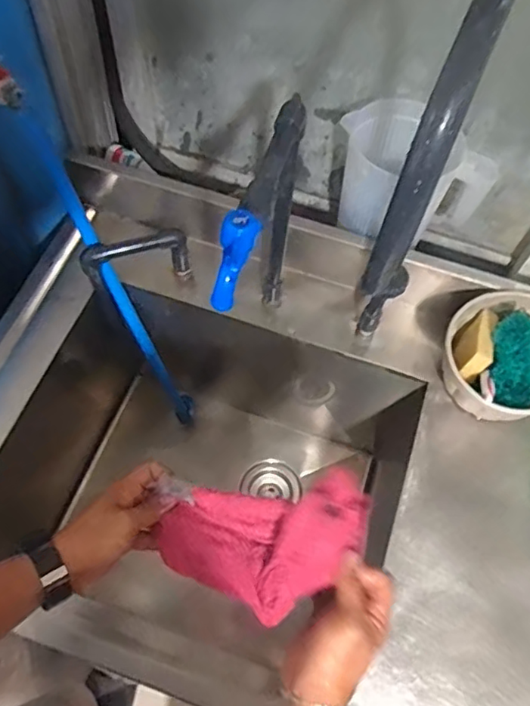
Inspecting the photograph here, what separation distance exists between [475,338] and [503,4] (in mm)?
514

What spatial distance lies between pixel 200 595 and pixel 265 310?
0.537m

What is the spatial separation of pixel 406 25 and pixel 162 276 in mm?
487

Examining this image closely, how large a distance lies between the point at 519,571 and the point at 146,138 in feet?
2.735

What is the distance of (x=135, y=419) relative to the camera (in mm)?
1166

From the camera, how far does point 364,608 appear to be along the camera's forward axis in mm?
503

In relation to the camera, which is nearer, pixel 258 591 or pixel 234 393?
pixel 258 591

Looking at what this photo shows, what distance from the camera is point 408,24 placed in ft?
2.194

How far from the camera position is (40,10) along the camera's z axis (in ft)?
2.504

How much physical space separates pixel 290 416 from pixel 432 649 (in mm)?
565

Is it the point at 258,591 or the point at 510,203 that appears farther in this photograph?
the point at 510,203

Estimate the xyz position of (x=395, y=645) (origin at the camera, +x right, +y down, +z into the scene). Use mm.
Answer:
(152, 341, 676)

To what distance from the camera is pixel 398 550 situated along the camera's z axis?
2.388 feet

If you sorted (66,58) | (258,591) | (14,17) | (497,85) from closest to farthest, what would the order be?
(258,591)
(497,85)
(14,17)
(66,58)

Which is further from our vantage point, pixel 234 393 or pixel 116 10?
pixel 234 393

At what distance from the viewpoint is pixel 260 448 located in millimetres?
1199

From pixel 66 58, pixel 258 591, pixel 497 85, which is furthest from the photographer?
pixel 66 58

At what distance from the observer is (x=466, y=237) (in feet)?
2.916

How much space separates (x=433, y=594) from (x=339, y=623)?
0.276 meters

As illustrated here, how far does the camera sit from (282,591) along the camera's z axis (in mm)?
515

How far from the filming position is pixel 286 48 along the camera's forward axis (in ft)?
2.437

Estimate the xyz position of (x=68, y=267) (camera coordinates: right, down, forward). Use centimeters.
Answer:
(-29.9, -13.0, 88.2)

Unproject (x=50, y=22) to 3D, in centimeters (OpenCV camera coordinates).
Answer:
(-29.1, -44.9, 78.6)
